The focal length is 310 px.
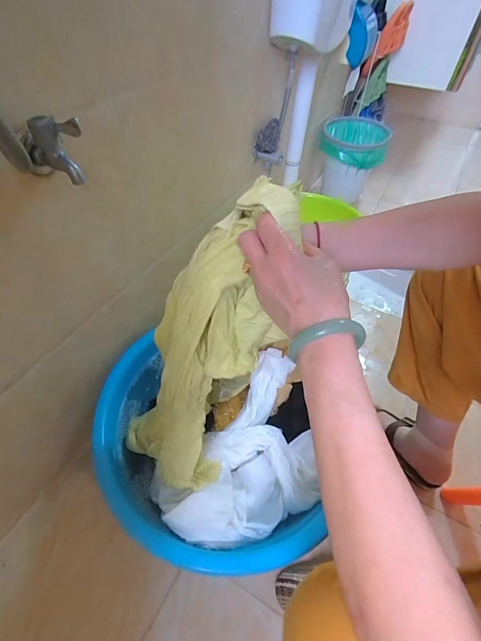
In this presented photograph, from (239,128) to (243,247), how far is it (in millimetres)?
775

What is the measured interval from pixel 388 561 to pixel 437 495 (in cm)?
61.3

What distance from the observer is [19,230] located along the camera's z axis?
1.361 ft

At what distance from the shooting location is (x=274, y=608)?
20.94 inches

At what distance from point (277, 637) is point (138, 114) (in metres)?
0.865

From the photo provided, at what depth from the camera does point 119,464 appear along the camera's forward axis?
55.9cm

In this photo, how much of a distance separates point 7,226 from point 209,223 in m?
0.499

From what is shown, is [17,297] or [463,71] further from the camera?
[463,71]

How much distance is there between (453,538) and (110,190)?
35.75 inches

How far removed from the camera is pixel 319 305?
25.7 centimetres

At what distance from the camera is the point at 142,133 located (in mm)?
511

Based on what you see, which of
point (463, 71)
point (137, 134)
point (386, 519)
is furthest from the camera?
point (463, 71)

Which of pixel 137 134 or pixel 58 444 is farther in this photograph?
pixel 58 444

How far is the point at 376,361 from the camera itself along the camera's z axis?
2.863 ft

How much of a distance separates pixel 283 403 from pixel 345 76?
1.157 metres

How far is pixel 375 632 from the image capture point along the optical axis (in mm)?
165

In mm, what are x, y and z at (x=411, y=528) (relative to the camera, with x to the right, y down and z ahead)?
(96, 117, 176)

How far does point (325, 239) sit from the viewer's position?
0.348 meters

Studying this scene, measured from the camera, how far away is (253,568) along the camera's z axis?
448 millimetres

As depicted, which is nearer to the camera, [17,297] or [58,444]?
[17,297]

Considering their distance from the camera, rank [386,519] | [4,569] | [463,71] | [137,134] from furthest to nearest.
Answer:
[463,71] > [4,569] > [137,134] > [386,519]

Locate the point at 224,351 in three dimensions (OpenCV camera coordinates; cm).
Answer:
(-2.1, 4.0, 40.3)

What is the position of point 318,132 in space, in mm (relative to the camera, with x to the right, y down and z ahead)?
(320, -774, 1291)
